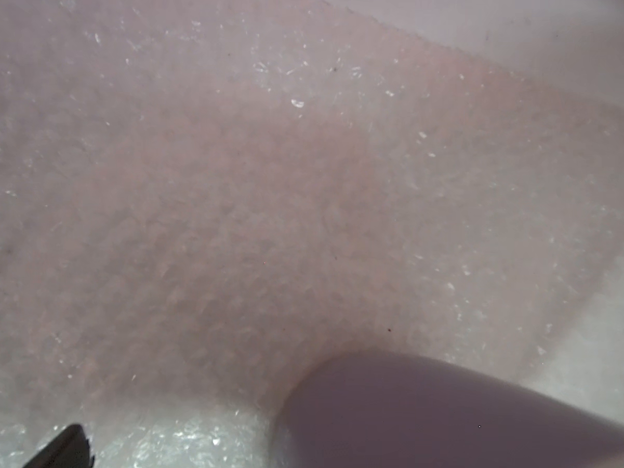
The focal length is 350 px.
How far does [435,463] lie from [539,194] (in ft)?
0.45

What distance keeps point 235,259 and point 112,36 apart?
84 millimetres

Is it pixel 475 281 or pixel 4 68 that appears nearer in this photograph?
pixel 4 68

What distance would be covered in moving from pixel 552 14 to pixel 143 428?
0.778 feet

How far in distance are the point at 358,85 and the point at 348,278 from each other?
0.234 ft

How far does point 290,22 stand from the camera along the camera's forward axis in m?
0.14

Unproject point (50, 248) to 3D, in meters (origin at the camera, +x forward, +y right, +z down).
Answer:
(0.101, -0.086, 0.004)

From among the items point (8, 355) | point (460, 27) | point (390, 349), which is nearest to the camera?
point (8, 355)

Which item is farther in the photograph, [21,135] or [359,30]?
[359,30]

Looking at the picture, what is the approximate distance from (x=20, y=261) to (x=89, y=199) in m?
0.03

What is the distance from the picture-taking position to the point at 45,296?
0.10 metres

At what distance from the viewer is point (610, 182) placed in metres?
0.19

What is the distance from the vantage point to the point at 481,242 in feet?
0.53

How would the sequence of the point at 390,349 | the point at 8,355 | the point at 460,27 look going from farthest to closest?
the point at 460,27 → the point at 390,349 → the point at 8,355

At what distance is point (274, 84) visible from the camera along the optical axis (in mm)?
133

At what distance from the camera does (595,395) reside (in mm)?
180

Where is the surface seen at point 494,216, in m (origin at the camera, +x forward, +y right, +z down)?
(0.165, 0.075, -0.006)

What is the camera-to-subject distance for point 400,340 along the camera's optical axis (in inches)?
5.75

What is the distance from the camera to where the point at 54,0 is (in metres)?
0.11

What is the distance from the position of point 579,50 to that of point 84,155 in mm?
219

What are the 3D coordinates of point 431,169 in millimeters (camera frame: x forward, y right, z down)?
(155, 47, -24)

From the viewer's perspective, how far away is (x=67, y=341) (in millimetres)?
101

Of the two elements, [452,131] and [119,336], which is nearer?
[119,336]
